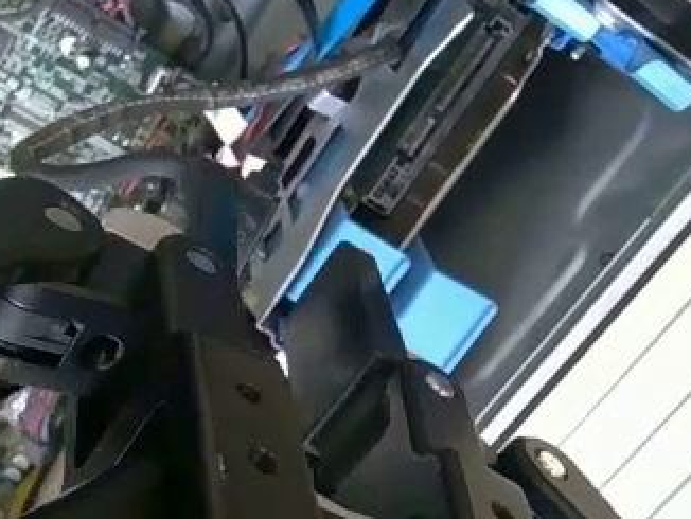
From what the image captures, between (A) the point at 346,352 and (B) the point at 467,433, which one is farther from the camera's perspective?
(A) the point at 346,352

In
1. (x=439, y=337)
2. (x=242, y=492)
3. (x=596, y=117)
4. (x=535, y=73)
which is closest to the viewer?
(x=242, y=492)

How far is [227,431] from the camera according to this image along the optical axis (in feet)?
0.28

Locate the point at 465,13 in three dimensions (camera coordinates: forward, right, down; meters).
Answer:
(0.204, 0.028, -0.058)

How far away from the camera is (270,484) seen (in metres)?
0.08

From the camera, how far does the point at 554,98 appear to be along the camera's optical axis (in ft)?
0.97

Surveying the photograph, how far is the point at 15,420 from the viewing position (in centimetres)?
37.4

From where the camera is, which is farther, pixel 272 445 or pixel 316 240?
pixel 316 240

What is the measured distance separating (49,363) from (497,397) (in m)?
0.16

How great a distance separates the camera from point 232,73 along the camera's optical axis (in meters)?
0.34

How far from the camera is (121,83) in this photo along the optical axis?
12.84 inches

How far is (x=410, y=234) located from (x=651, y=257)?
60 mm

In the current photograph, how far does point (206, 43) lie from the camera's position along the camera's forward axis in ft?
1.07

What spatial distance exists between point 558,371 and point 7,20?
0.23 meters

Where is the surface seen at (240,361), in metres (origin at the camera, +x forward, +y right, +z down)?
(0.097, -0.012, 0.012)

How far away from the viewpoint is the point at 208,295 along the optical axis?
0.11m

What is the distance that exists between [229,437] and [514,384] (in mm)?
166

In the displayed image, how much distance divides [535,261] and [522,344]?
2.9 cm

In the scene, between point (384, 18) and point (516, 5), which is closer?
point (516, 5)

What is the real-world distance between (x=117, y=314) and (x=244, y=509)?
40 millimetres

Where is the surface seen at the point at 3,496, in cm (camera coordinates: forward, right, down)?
(39.0, -16.6, 11.6)

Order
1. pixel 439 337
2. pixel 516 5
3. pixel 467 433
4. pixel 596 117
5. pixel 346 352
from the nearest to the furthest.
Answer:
pixel 467 433, pixel 346 352, pixel 516 5, pixel 439 337, pixel 596 117

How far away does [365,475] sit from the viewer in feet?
0.39
